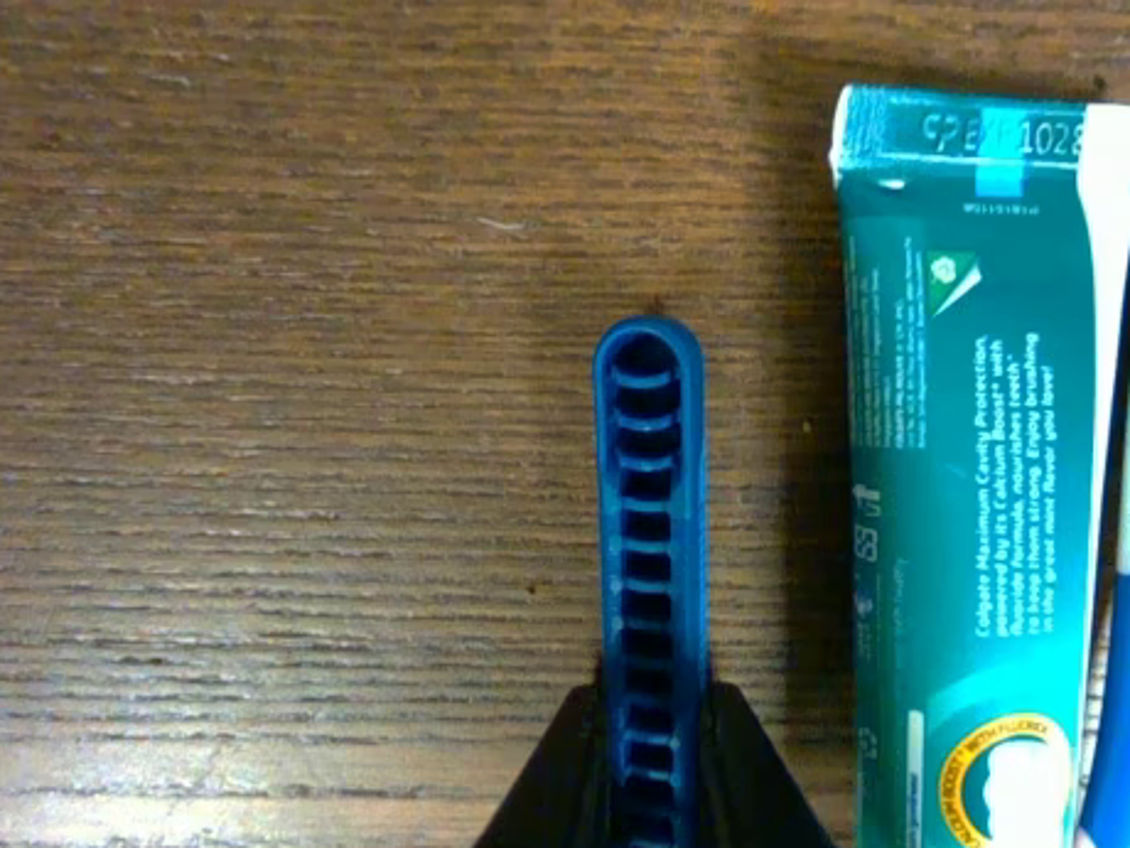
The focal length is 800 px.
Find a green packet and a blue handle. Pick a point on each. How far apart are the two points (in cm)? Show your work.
Green packet: at (986, 183), depth ≈ 7.9 cm
Blue handle: at (647, 372), depth ≈ 8.6 cm
Offset in the image plane ≈ 3.8 cm
Depth offset = 8.6 - 7.9 = 0.7 cm
Distance = sqrt(offset in the image plane^2 + depth offset^2) = sqrt(3.8^2 + 0.7^2) = 3.9 cm
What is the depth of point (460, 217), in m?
0.089
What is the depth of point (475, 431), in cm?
9.3
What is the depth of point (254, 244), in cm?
9.0
